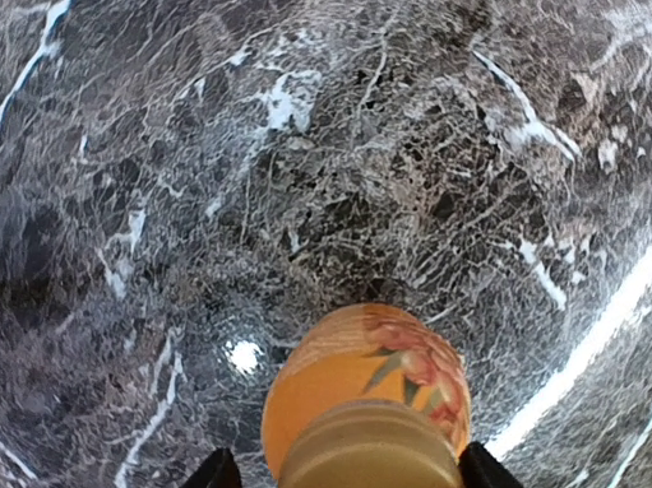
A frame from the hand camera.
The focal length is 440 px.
Which of these two is further from the camera: pixel (397, 463), pixel (179, 412)? Answer in JSON. -> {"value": "pixel (179, 412)"}
What's the depth of pixel (306, 275) in this frame in cm? Answer in JSON. -> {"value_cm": 19.2}
Checking: how far is pixel (475, 1) from my camera right now in cm? Answer in JSON. -> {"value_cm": 18.7}
Tell me the distance between the camera and pixel (241, 422). I need it in cm. Answer in JSON. -> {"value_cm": 19.4}
How much distance separates the camera from pixel (388, 256) in cm? Answer in JSON. -> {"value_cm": 19.0}
Range to pixel (237, 14) in cm? Answer in JSON. -> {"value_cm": 19.5}
